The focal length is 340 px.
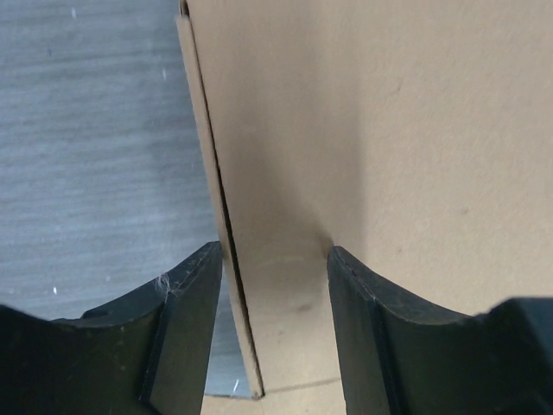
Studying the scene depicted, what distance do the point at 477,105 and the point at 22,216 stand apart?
0.26 m

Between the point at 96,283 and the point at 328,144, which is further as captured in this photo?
the point at 96,283

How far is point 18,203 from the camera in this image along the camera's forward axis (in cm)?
20.5

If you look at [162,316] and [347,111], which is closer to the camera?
[162,316]

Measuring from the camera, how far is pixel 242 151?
0.492 feet

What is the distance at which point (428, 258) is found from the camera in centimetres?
16.6

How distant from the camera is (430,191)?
0.16 m

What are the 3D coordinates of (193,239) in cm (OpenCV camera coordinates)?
(-5.3, 1.9, 21.3)

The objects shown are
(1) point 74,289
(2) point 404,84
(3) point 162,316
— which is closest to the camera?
(3) point 162,316

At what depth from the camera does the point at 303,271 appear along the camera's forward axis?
0.16m

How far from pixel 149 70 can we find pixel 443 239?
0.18 metres

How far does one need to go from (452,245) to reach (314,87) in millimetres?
101

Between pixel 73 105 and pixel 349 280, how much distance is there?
184 mm

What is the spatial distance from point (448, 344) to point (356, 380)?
0.06 metres

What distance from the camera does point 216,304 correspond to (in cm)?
13.6

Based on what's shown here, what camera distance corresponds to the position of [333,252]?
0.438 feet

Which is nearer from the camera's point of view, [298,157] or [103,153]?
[298,157]

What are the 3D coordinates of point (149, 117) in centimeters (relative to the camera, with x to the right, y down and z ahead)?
(-7.3, -5.3, 19.5)

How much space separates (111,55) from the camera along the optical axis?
186 millimetres

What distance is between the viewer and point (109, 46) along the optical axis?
0.18 m

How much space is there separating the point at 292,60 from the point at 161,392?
0.419 ft

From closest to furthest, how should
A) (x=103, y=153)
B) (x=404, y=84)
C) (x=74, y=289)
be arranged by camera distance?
(x=404, y=84) < (x=103, y=153) < (x=74, y=289)

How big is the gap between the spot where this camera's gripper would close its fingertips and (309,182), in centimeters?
3.4

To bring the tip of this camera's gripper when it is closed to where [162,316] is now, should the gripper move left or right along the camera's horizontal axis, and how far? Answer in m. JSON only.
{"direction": "left", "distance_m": 0.024}

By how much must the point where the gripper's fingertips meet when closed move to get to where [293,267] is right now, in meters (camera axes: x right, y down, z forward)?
(0.010, 0.011, 0.014)

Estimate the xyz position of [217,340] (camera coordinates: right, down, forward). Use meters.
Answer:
(-0.041, 0.089, 0.231)

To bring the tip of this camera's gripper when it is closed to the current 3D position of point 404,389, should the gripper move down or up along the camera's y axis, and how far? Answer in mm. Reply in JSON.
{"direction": "down", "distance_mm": 18}
